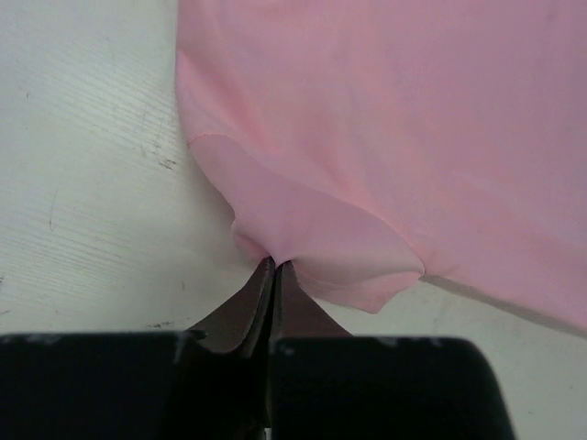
1. What's the distance between the point at (425,224) and the pink sleeve cloth near (312,225)?
11 centimeters
2. Between the point at (241,163) and the point at (425,224), which is at greater depth?
The point at (425,224)
3. From this vantage point, how far off is the pink sleeve cloth near (312,225)?
24 centimeters
4. Please tell me the depth of the point at (337,159) as seen from the camera.
26 centimeters
